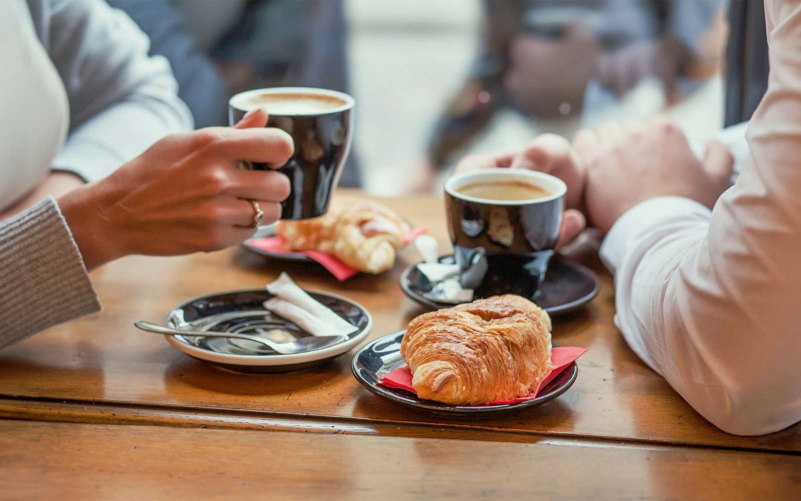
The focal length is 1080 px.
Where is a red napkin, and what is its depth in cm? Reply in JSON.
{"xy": [556, 360], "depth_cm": 70.5}
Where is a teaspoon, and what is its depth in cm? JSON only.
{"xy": [267, 342], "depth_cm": 72.6}
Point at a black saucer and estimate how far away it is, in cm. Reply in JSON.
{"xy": [549, 293], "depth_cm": 83.8}
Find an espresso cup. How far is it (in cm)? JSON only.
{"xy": [310, 139], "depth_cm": 77.8}
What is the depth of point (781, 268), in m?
0.615
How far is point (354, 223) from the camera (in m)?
0.919
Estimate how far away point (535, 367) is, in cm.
68.4
